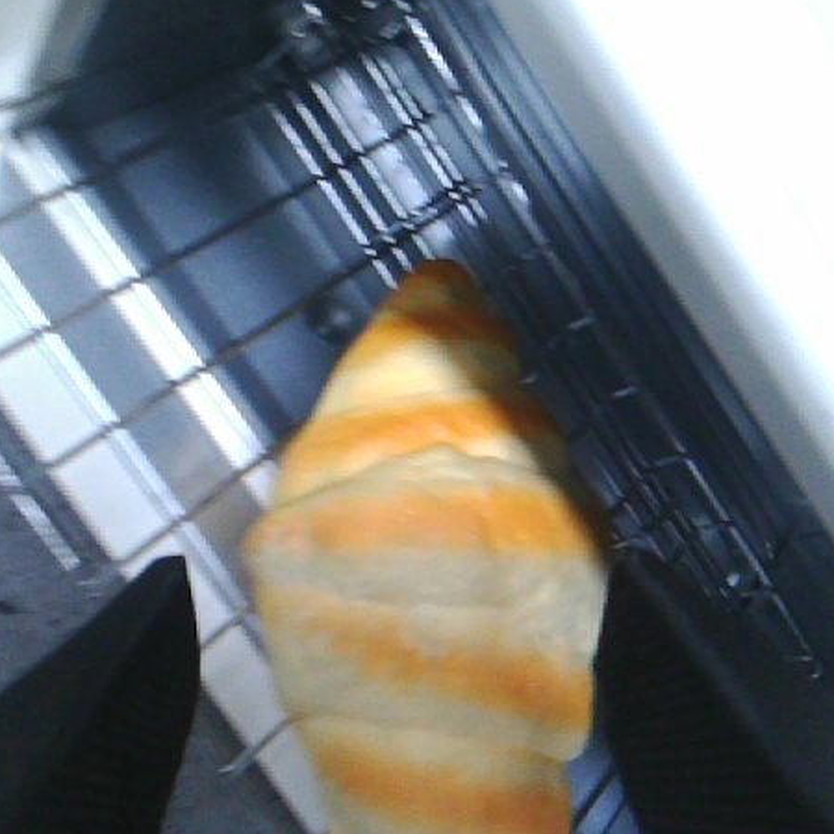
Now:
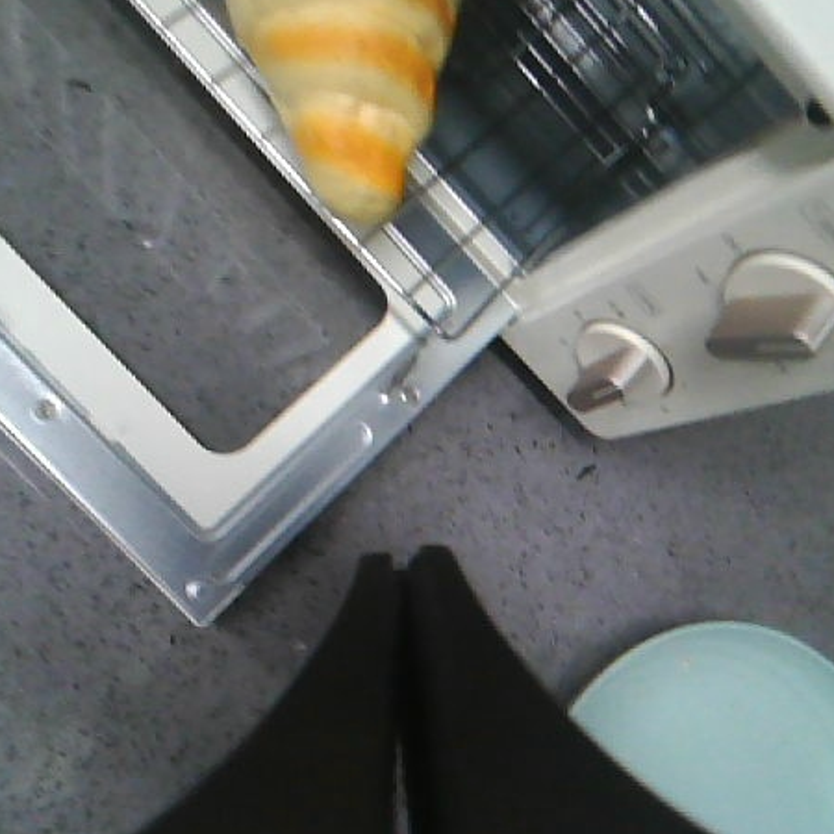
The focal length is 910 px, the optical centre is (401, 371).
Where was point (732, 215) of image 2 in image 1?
out of view
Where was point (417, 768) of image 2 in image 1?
on the gripper
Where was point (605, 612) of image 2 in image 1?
out of view
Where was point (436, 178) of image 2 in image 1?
hidden
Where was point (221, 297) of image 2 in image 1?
out of view
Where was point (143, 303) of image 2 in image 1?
out of view
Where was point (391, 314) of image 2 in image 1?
out of view
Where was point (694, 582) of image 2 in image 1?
out of view
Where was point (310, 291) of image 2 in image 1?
out of view
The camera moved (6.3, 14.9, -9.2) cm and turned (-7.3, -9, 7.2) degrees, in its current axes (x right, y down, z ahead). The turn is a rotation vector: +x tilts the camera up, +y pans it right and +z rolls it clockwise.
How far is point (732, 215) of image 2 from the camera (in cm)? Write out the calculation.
Same point in image 1: out of view, so can't triangulate
Depth: about 24.1 cm
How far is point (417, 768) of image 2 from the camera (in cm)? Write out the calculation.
Same point in image 1: it moves with the camera, so can't triangulate
Depth: about 9.3 cm
